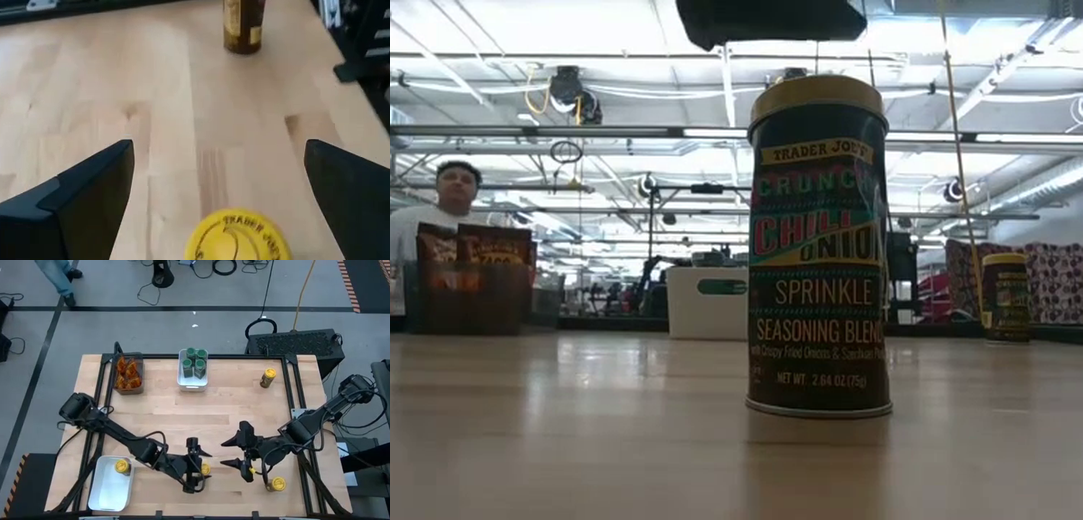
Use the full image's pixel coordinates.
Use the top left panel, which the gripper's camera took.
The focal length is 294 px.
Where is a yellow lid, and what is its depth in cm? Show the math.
Position in the image: (238, 238)
Edges: (190, 237), (282, 237)
Size in pixels = 282 - 190 = 92 px
Real size ≈ 4.2 cm
Depth = focal length · real size / size in pixels = 294 · 4.2 / 92 = 13.4 cm
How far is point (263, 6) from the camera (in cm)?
32.9
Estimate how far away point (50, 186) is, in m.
0.069
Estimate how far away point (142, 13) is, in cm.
46.2
